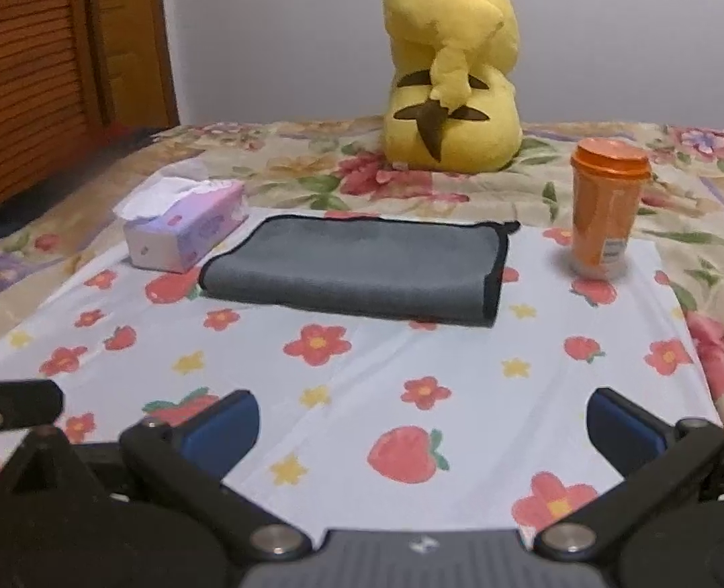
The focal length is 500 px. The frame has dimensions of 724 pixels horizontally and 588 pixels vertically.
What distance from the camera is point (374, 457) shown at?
319 mm

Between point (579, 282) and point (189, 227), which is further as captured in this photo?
point (189, 227)

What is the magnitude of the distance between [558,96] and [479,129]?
1.077 metres

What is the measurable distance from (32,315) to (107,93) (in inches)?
28.54

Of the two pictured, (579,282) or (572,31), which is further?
(572,31)

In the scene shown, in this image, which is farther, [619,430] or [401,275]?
[401,275]

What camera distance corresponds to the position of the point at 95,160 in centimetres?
91.7

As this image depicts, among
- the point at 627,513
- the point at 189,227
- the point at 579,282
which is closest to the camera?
the point at 627,513

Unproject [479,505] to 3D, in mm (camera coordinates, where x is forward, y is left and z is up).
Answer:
(276, -68, -128)

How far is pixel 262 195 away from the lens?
0.797 metres

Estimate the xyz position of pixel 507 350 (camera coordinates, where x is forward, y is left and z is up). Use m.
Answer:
(0.398, -0.119, -0.048)

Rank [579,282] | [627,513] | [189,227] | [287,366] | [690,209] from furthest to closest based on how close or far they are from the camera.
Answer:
[690,209], [189,227], [579,282], [287,366], [627,513]

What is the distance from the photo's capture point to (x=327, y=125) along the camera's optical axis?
111.3 centimetres

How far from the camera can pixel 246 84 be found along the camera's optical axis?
1905 millimetres

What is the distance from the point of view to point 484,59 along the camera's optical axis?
0.742 metres

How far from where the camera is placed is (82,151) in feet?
3.053

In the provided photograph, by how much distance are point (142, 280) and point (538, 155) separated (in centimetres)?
70.5

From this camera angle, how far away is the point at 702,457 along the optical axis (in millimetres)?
67

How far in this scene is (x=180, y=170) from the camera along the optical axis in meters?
0.614

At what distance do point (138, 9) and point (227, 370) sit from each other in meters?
1.905

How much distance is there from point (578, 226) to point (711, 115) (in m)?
1.534

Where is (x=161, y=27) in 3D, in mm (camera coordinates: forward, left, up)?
(1789, 896, 1114)

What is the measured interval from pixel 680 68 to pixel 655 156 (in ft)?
3.084
